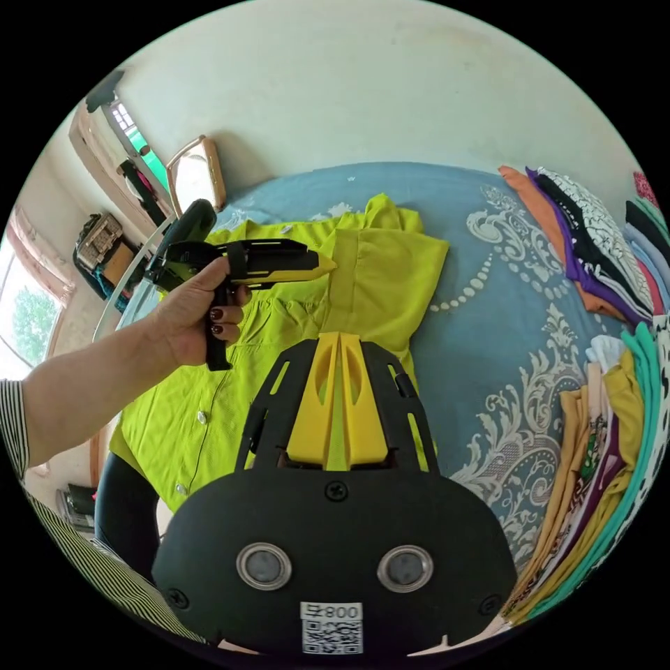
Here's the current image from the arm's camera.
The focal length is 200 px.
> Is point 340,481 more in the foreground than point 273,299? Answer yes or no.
Yes.
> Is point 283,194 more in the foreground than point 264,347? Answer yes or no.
No.
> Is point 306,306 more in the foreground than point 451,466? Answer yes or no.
No.
